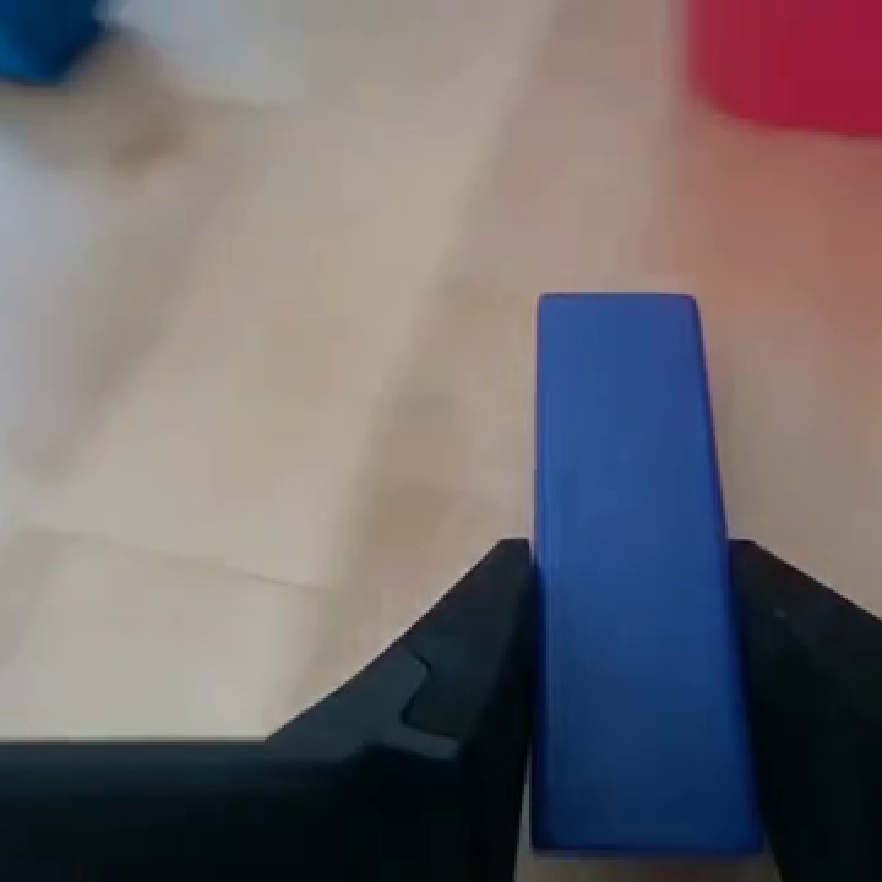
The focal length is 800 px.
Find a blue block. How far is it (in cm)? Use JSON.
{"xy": [645, 792], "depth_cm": 8.3}
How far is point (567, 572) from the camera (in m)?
0.10
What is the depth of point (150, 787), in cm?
3.5
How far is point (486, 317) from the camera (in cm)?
13.9
